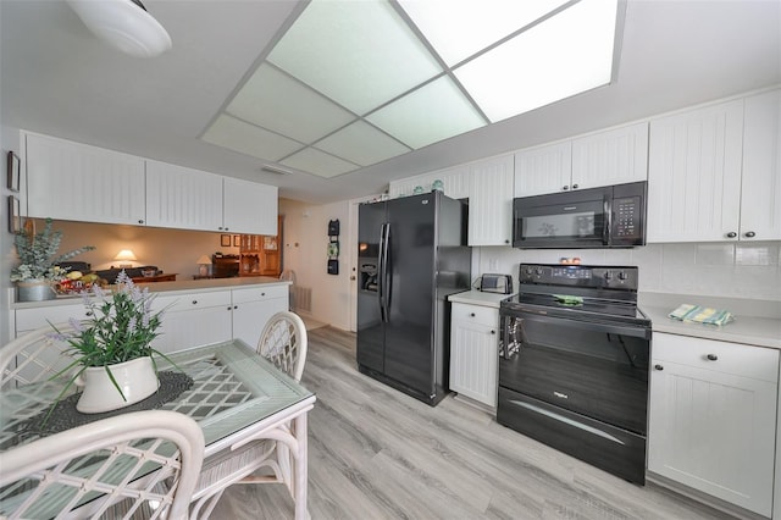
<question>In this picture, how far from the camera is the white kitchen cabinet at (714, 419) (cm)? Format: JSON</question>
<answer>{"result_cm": 129.6}</answer>
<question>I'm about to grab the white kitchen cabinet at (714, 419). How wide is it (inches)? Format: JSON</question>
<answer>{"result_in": 22.4}</answer>
